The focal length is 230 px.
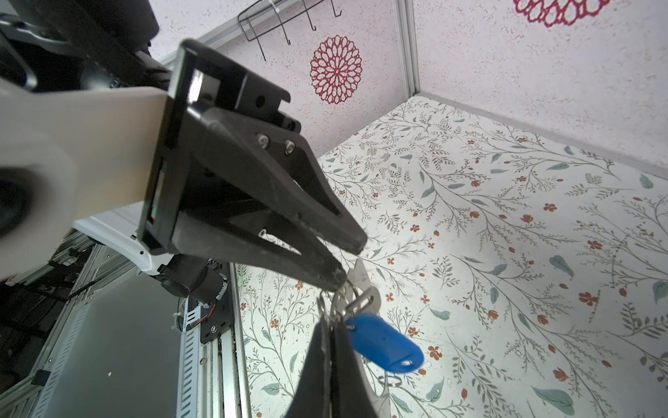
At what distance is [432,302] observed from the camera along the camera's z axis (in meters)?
0.358

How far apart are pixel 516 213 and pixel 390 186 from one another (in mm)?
238

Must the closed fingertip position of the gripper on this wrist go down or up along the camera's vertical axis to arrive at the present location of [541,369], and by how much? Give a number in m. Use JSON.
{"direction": "down", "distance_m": 0.131}

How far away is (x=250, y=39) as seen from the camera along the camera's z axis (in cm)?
55.5

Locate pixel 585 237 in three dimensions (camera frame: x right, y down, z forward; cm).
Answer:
(36.8, 4.6, 33.9)

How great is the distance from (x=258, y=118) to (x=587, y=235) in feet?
1.544

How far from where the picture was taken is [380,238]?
0.467m

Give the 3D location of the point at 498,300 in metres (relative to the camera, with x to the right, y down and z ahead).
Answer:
(0.235, 0.129, 0.329)

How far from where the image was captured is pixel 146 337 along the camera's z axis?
0.524 meters

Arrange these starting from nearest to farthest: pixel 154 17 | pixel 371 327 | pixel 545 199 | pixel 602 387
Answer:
pixel 371 327 → pixel 154 17 → pixel 602 387 → pixel 545 199

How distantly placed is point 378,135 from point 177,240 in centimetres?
65.8

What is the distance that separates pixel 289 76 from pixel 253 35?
13.1cm

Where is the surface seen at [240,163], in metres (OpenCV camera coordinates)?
(-0.038, -0.015, 0.097)

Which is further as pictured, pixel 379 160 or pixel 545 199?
pixel 379 160

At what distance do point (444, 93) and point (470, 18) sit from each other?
0.200 meters

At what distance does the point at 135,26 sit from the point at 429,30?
73.7cm

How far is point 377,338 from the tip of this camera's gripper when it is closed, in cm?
2.5

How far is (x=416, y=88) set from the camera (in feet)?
2.639

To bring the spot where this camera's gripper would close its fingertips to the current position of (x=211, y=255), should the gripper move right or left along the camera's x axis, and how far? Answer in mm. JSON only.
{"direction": "left", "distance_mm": 56}

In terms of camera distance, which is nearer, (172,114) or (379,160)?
(172,114)

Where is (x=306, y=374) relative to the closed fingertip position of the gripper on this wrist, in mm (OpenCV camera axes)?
(-6, -4, -27)

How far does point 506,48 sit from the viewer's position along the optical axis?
501mm

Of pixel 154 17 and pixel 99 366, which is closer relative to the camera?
pixel 154 17

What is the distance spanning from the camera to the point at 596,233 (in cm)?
33.7

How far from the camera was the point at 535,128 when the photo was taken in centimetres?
49.9

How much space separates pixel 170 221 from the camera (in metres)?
0.111

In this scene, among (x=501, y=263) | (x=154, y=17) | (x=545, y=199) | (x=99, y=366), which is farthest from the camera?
(x=99, y=366)
